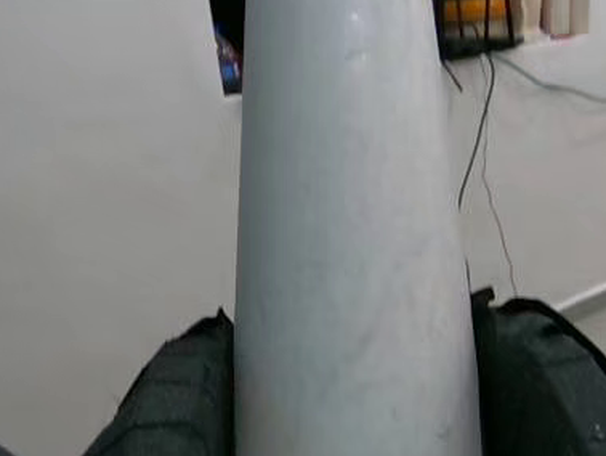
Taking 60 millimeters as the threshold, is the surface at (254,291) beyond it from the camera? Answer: Yes
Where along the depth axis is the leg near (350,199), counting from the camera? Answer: 85 millimeters
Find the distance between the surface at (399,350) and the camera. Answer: 82 millimeters
